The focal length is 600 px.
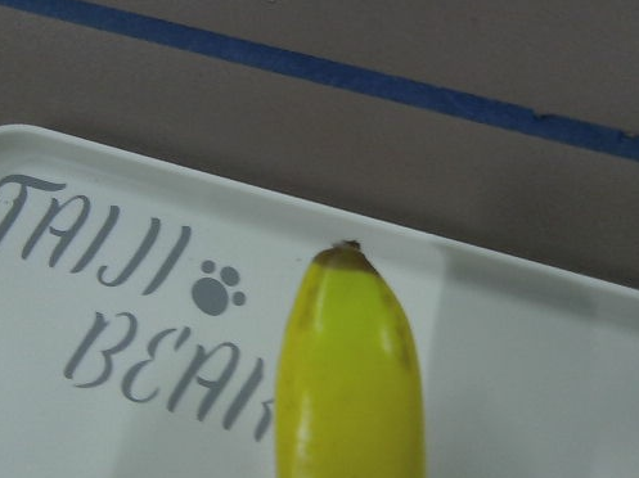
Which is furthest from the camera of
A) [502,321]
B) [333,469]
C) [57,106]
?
[57,106]

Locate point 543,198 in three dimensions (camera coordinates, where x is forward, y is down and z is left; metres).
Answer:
(0.215, -0.015, -0.080)

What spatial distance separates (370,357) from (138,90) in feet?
0.502

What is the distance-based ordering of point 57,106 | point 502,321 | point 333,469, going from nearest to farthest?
point 333,469 < point 502,321 < point 57,106

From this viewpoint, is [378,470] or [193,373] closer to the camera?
[378,470]

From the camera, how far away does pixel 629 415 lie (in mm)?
203

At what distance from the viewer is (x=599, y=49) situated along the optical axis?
0.221 m

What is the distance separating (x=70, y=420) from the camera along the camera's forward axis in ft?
0.699

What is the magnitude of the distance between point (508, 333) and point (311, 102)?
109 millimetres

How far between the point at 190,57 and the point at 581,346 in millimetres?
177

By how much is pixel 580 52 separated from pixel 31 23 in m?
0.214

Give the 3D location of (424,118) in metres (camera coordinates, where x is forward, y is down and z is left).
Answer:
(0.221, -0.045, -0.039)

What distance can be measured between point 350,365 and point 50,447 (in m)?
0.140

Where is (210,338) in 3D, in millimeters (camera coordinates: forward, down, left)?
(214, 36, 39)

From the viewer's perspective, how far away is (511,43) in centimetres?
22.3

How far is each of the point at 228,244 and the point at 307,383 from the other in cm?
9.7

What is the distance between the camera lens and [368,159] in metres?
0.221

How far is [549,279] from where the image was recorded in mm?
203

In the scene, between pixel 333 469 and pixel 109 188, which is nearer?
pixel 333 469

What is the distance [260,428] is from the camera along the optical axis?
209 mm

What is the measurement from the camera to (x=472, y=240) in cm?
21.5

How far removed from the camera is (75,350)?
216mm

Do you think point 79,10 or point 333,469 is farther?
point 79,10
